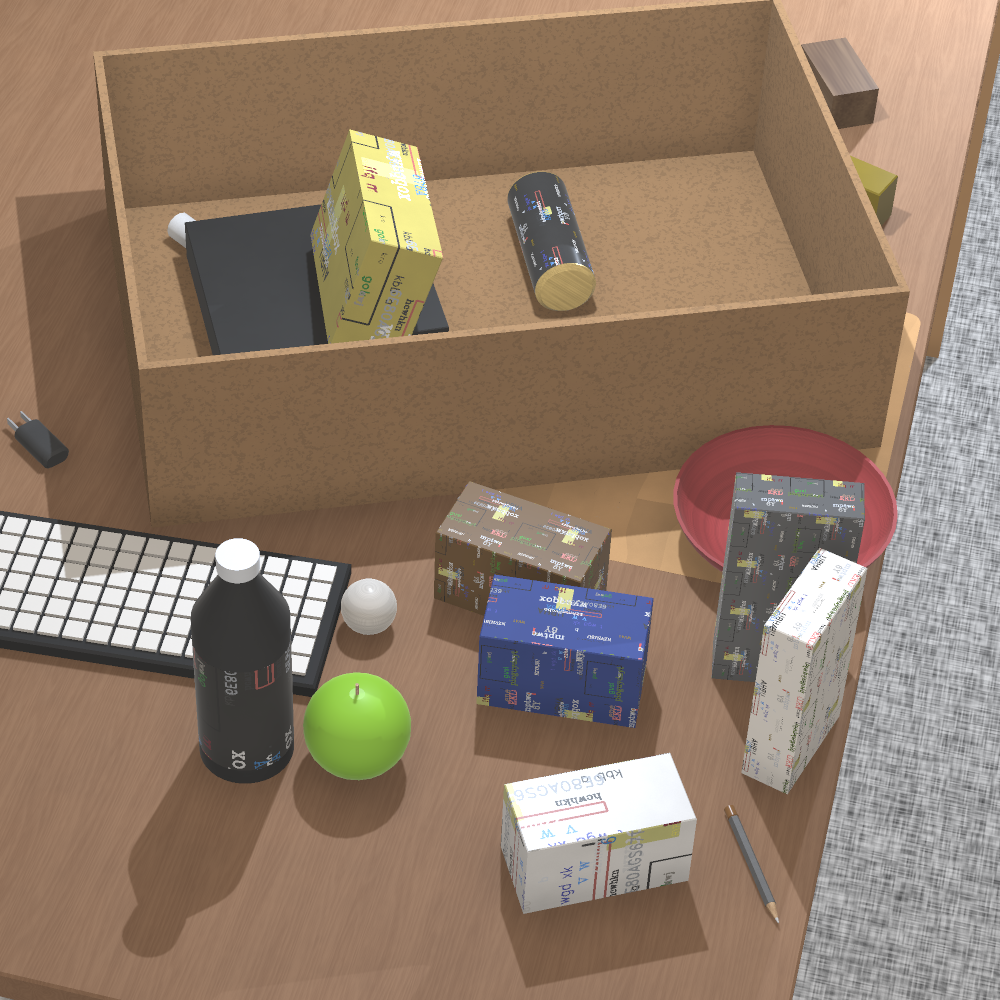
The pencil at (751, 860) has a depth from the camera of 1.95 m.
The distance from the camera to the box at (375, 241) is 2.13 m.
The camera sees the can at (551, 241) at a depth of 2.34 m.
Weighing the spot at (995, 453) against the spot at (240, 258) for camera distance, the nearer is the spot at (240, 258).
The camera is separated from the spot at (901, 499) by 3.17 m.
